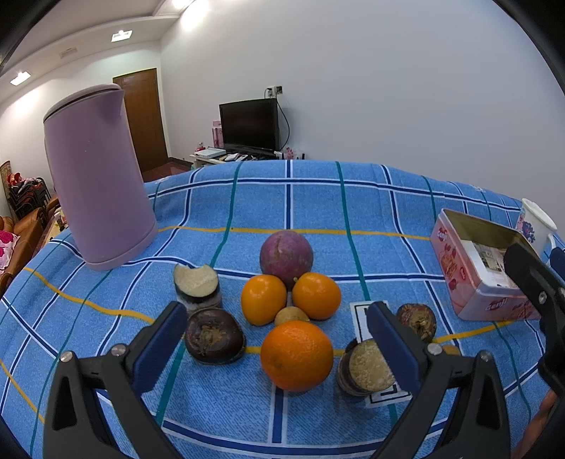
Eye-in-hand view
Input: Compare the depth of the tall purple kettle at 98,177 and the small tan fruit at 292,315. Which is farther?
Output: The tall purple kettle is deeper.
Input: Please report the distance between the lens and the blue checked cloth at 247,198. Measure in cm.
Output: 29.9 cm, roughly.
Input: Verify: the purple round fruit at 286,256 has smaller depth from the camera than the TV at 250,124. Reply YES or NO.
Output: YES.
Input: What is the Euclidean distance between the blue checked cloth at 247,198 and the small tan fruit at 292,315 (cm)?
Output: They're about 19.4 cm apart.
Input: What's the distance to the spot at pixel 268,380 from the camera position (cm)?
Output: It's roughly 12.3 cm from the lens.
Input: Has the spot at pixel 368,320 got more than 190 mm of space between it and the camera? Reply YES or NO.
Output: NO.
